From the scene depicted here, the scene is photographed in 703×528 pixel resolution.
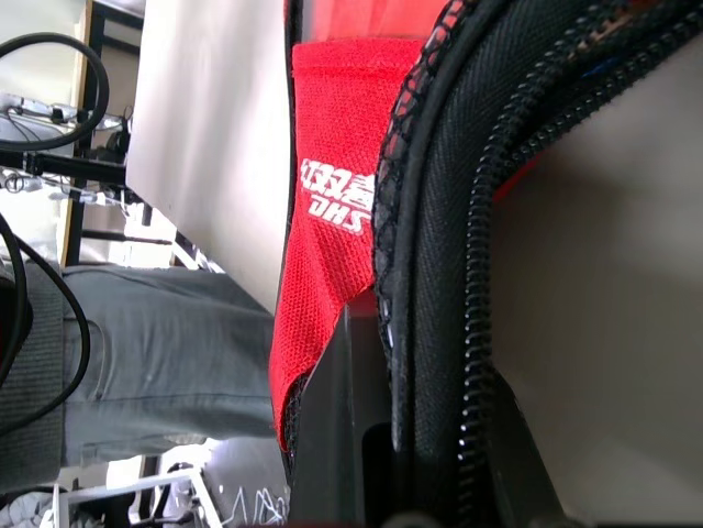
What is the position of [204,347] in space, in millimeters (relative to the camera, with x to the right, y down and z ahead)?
(-226, 134, 692)

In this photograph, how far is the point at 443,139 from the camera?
61mm

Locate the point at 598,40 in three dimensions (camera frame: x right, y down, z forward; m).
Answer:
(0.036, -0.032, 0.061)

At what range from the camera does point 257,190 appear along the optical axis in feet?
0.825

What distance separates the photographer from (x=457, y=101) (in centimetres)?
6.1

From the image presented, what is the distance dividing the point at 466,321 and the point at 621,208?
0.049 metres

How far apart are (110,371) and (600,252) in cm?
66.8

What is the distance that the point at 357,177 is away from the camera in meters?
0.115

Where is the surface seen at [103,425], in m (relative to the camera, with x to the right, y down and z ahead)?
(-0.346, 0.231, 0.612)

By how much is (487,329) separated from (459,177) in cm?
2.2

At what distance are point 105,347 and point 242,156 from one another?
477mm

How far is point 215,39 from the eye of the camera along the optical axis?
30.8 centimetres

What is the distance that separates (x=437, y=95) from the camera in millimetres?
62

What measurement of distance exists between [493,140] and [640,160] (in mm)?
41

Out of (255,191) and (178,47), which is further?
(178,47)

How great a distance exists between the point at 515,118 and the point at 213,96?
11.60 inches

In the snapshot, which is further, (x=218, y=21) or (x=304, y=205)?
(x=218, y=21)

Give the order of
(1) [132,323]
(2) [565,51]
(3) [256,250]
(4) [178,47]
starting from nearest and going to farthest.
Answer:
1. (2) [565,51]
2. (3) [256,250]
3. (4) [178,47]
4. (1) [132,323]

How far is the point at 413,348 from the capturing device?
60 mm

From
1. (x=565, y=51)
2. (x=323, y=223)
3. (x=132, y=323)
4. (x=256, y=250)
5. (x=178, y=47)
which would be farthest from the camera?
(x=132, y=323)

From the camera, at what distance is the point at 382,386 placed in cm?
6.3

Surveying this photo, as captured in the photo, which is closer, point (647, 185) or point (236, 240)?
point (647, 185)

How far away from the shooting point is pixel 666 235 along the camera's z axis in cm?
8.0
